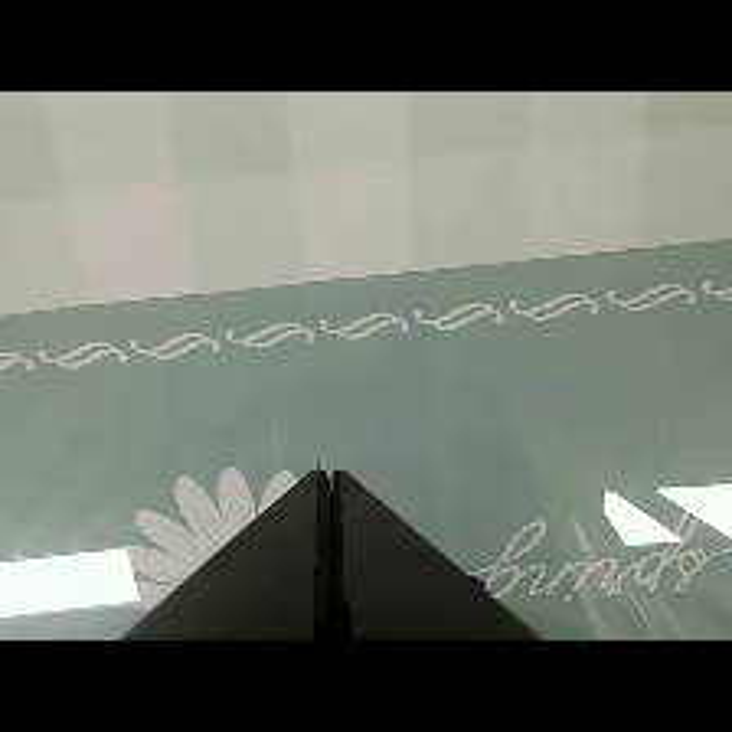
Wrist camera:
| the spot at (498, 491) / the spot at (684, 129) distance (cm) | 15.3 |
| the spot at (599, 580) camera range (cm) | 34.1 |
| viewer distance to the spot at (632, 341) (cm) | 30.0 |
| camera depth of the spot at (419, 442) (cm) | 31.4 |
